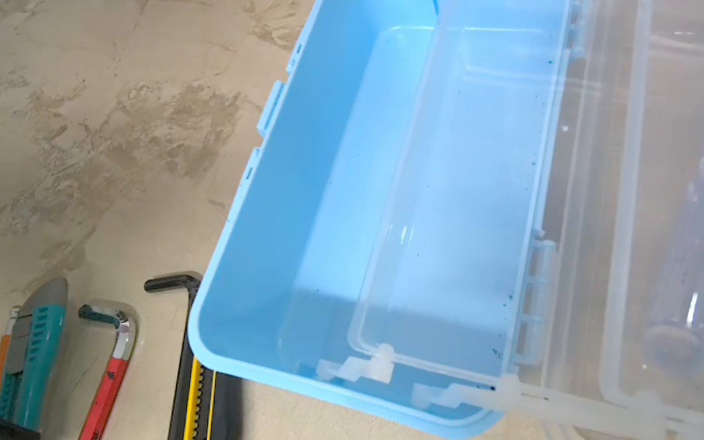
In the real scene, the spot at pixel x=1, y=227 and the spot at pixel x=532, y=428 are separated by 456 mm, point to point.
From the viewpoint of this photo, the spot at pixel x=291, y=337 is 287 mm away.
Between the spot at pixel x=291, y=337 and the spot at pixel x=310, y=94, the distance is 140 mm.
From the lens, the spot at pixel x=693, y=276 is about 117 mm away.
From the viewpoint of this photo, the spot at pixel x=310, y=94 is 292 mm away.
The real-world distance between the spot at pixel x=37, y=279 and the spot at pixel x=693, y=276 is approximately 441 mm.
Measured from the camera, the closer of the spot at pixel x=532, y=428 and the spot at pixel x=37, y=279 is the spot at pixel x=532, y=428.
